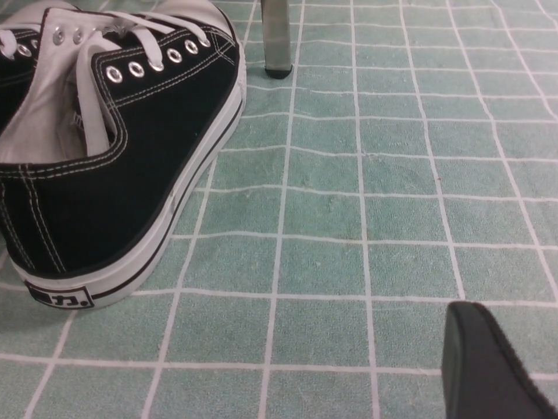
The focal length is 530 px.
Q1. Between the spot at pixel (266, 348) and the spot at pixel (11, 358), what's the distance?
A. 8 centimeters
B. 13 centimeters
C. 19 centimeters
A1. B. 13 centimeters

Q2. Checking: how far is the spot at pixel (56, 315) from the spot at pixel (55, 386)?
A. 7 centimeters
B. 4 centimeters
A2. B. 4 centimeters

Q3. Which one is more in the foreground, the spot at pixel (437, 381) or the spot at pixel (56, 315)?
A. the spot at pixel (437, 381)
B. the spot at pixel (56, 315)
A3. A. the spot at pixel (437, 381)

Q4. How far back from the lens is the spot at pixel (11, 358)?
A. 18 centimeters
B. 39 centimeters
C. 13 centimeters
D. 27 centimeters
A4. D. 27 centimeters

Q5. I'm wondering how far the spot at pixel (437, 381) is from the spot at pixel (107, 144).
A. 5 centimeters
B. 21 centimeters
C. 3 centimeters
D. 11 centimeters
A5. B. 21 centimeters

Q6. camera to the spot at pixel (266, 348) distance pls
A. 26 centimeters
B. 54 centimeters
C. 114 centimeters
A6. A. 26 centimeters

